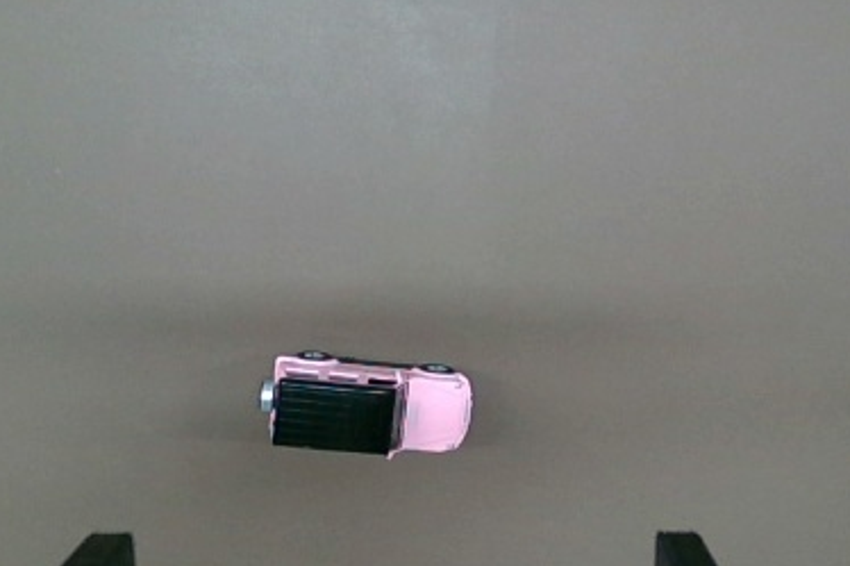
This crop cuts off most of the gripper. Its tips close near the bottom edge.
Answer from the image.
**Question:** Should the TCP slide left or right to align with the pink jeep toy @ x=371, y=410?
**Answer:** left

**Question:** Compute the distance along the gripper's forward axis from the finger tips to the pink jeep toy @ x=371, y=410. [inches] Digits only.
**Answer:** 14.1

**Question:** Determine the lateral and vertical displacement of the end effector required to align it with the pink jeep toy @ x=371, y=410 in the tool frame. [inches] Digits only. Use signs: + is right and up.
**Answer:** [-1.5, -3.4]

